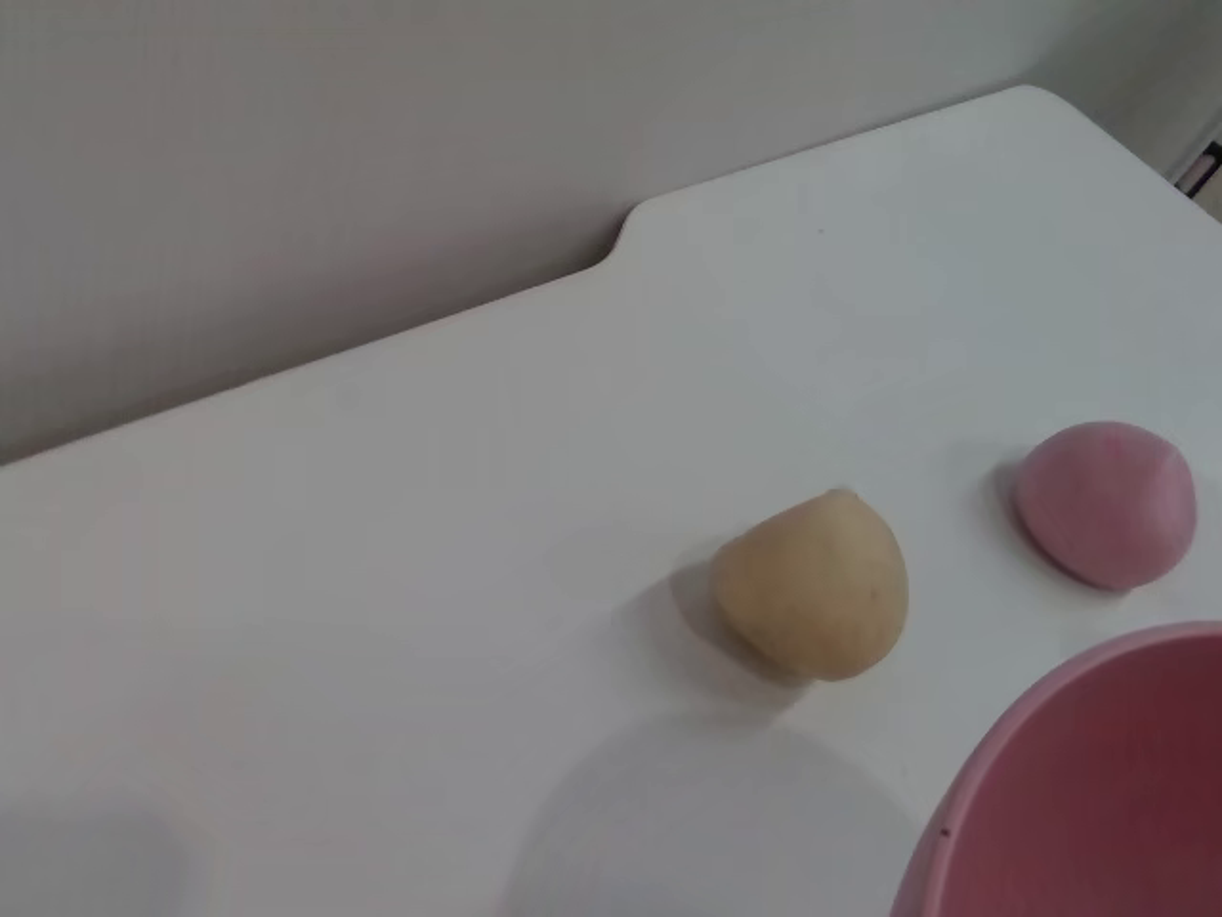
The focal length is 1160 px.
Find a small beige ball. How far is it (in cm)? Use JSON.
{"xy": [812, 583], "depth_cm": 32.5}
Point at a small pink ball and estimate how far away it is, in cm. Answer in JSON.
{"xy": [1106, 501], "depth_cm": 41.8}
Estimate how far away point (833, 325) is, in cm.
49.0
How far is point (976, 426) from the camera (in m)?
0.479
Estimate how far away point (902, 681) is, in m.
0.375
